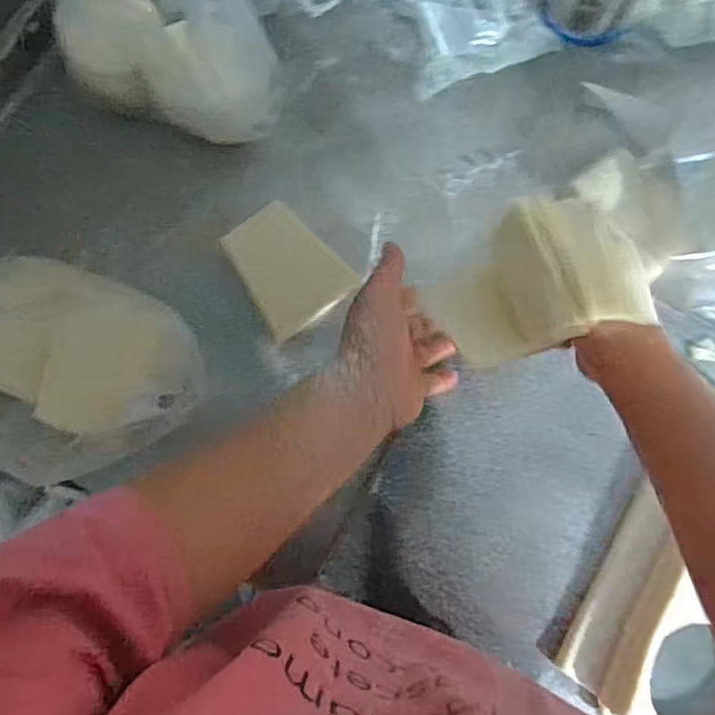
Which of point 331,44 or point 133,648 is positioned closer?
point 133,648

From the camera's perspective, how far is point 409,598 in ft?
1.652

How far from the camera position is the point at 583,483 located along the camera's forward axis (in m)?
0.523

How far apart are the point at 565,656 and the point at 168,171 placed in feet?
1.733

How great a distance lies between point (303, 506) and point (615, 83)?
20.17 inches

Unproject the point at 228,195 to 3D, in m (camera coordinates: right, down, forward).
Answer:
(-0.126, -0.158, 0.573)

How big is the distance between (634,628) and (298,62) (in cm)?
56.7

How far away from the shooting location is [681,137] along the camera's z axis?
54.3cm

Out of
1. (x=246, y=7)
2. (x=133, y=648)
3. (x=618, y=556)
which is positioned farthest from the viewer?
(x=618, y=556)

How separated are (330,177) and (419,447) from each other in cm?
26.6

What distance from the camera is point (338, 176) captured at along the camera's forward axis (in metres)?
0.578

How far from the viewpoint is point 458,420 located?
0.528 metres

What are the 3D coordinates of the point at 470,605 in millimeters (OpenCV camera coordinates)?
(87, 192, 508)

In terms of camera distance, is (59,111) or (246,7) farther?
(59,111)

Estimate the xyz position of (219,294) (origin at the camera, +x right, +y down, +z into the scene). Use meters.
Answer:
(-0.137, -0.062, 0.588)

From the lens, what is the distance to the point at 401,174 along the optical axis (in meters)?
0.580

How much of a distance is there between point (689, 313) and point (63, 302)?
527 millimetres

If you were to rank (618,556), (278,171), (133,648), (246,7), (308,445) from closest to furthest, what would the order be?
(133,648), (308,445), (246,7), (618,556), (278,171)

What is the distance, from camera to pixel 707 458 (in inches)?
13.34

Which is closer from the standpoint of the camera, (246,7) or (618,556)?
(246,7)

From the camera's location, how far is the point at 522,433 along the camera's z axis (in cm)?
52.8

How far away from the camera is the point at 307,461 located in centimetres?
35.7

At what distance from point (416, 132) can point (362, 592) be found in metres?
0.417
